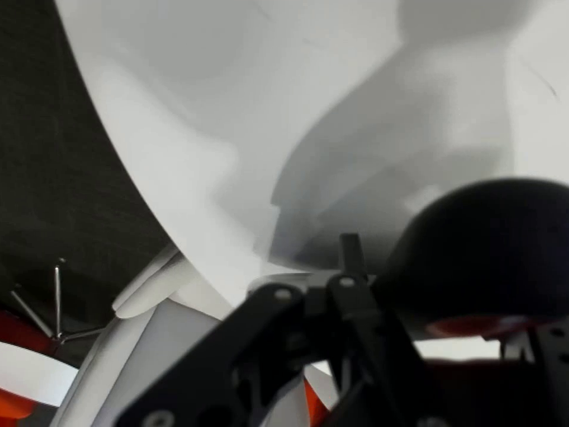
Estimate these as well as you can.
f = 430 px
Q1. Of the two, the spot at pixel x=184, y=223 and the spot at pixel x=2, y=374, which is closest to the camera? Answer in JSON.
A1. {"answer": "spot at pixel x=184, y=223"}

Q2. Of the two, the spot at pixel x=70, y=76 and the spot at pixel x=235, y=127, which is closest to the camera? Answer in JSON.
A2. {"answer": "spot at pixel x=235, y=127"}

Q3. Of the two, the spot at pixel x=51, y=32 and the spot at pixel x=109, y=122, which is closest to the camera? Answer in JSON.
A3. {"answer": "spot at pixel x=109, y=122"}

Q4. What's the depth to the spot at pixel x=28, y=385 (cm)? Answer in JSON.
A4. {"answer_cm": 191.7}

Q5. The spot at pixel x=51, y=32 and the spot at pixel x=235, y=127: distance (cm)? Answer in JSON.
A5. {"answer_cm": 102.2}

